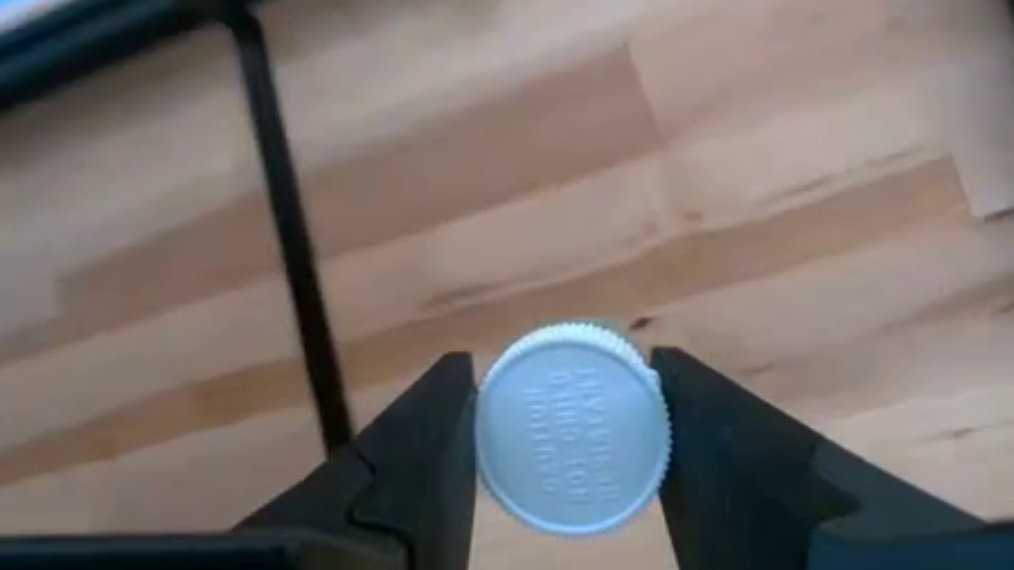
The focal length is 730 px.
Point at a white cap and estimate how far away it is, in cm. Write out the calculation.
Position in the image: (571, 415)
Opposite edges: (573, 323), (573, 535)
Span in pixels = 535 − 323 = 212 px
Actual span ≈ 2.7 cm
Distance from the camera = focal length × actual span ÷ span in pixels = 730 × 2.7 ÷ 212 = 9.3 cm
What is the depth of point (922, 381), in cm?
20.5
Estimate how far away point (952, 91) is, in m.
0.21
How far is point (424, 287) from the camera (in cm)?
24.5
